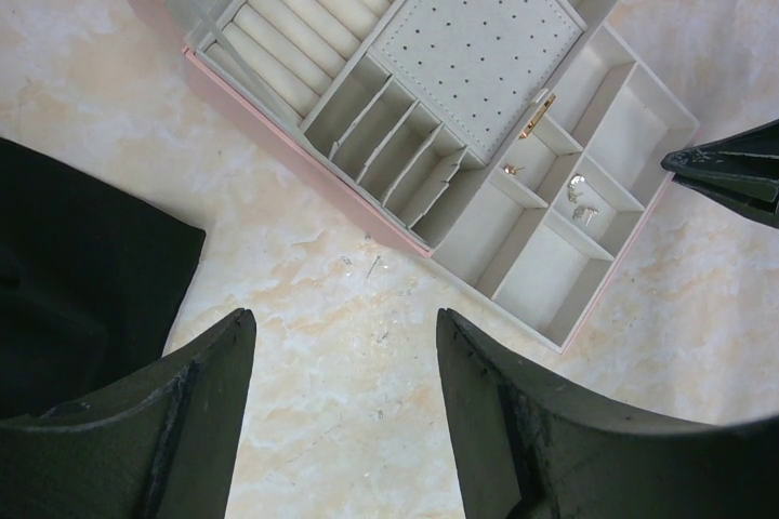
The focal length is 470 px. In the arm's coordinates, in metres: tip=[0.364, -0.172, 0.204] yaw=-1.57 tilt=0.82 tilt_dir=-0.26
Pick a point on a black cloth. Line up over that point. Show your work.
Black cloth: pixel (38, 267)
Going straight down, the gripper lands at: (274, 264)
Offset right in the image ~ -0.134 m
Offset up in the image ~ 0.006 m
Image right, in the arm's axes = (cos(yaw), sin(yaw)) = (cos(-1.57), sin(-1.57)) = (0.001, -1.000)
Image up, in the arm's axes = (-sin(yaw), cos(yaw)) = (1.000, 0.001)
Move = offset right * image right + offset up * image up = -0.134 * (0.001, -1.000) + 0.006 * (1.000, 0.001) = (0.006, 0.134) m
Goal = tip + move = (0.364, -0.172) + (0.006, 0.134) = (0.370, -0.038) m
Distance to move = sqrt(0.006**2 + 0.134**2) = 0.134 m
Lined up before moving (within 0.02 m)? 0.134 >= 0.02, so no
